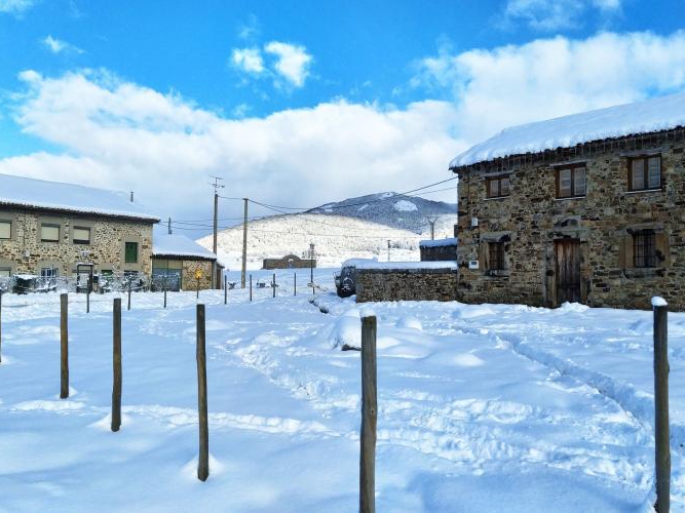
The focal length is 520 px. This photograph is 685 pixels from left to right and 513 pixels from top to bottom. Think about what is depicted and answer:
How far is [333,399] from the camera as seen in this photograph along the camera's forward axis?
6672mm

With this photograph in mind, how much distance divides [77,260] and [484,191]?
875 inches

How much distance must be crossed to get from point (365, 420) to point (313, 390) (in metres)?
3.56

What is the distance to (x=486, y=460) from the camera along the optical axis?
480 centimetres

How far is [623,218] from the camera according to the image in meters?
16.8

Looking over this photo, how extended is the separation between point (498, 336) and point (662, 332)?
7531 mm

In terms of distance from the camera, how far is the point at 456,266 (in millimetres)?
20650

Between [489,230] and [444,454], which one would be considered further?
[489,230]

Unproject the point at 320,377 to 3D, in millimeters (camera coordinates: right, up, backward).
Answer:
(-323, -1789, -7657)

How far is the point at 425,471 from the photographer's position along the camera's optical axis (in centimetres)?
458

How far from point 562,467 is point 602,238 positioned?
14.5 m

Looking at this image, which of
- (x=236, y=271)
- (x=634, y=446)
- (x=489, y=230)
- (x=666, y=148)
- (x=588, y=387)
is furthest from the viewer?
(x=236, y=271)

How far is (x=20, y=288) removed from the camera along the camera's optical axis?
2450 cm

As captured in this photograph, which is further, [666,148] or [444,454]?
[666,148]

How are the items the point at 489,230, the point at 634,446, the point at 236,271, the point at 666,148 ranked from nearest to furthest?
the point at 634,446 → the point at 666,148 → the point at 489,230 → the point at 236,271

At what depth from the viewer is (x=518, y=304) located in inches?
737

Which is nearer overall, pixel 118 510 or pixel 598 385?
pixel 118 510

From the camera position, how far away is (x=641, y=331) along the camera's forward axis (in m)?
11.2

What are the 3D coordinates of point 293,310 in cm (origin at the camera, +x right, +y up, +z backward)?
(-191, -208, -1985)

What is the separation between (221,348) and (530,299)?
12007 millimetres

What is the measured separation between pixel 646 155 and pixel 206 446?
16.5 m

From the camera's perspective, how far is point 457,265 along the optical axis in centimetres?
2048

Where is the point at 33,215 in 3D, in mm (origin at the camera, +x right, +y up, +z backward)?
(-16373, 2144, -26801)
